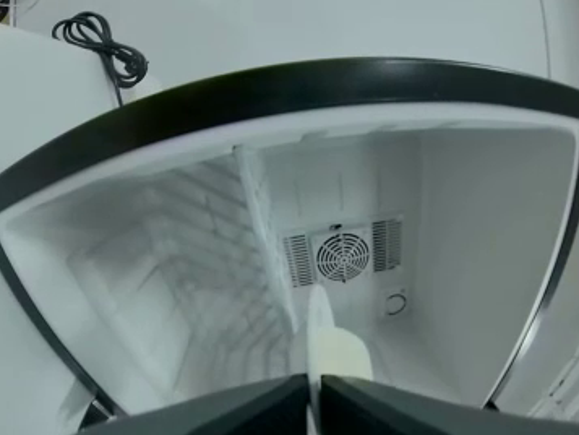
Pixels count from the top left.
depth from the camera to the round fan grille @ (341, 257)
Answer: About 0.355 metres.
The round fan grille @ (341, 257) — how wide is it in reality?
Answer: About 0.079 metres.
